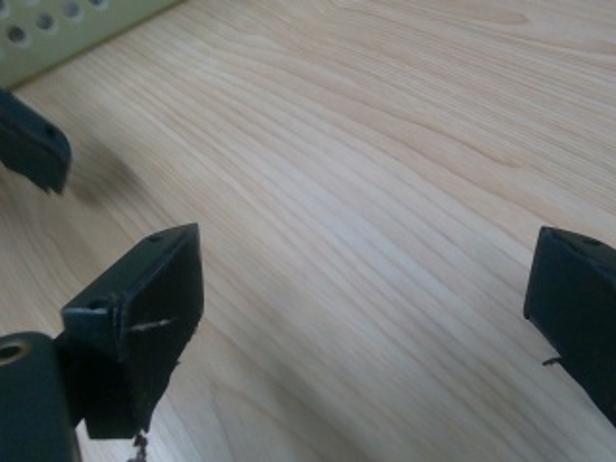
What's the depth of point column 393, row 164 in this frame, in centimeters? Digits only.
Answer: 16.3
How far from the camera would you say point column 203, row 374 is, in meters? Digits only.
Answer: 0.126
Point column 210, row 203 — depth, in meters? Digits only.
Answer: 0.164
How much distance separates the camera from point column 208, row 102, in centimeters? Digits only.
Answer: 20.1
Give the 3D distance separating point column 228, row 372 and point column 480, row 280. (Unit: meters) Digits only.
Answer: 0.083
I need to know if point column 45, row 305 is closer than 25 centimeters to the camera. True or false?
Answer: true
